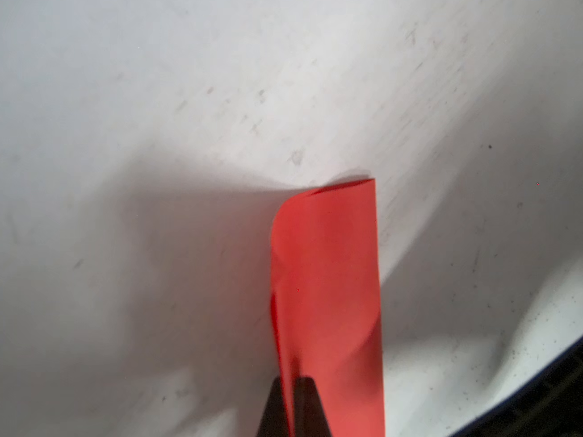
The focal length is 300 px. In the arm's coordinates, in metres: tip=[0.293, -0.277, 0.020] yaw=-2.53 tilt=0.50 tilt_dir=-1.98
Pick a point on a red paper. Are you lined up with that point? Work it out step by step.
Red paper: pixel (325, 280)
Spot straight below the gripper: (290, 377)
Gap right in the image ≈ 0.011 m
Gap up in the image ≈ 0.031 m
Image right, in the arm's axes = (cos(yaw), sin(yaw)) = (cos(-2.53), sin(-2.53)) = (-0.819, -0.574)
Image up, in the arm's axes = (-sin(yaw), cos(yaw)) = (0.574, -0.819)
Move = gap right × image right + gap up × image up = 0.011 × (-0.819, -0.574) + 0.031 × (0.574, -0.819) = (0.009, -0.032) m
New position = tip + move = (0.293, -0.277) + (0.009, -0.032) = (0.302, -0.309) m
Length of the move = √(0.009² + (-0.032)²) = 0.033 m
Lined up (within 0.02 m)? 0.033 ≥ 0.02, so no
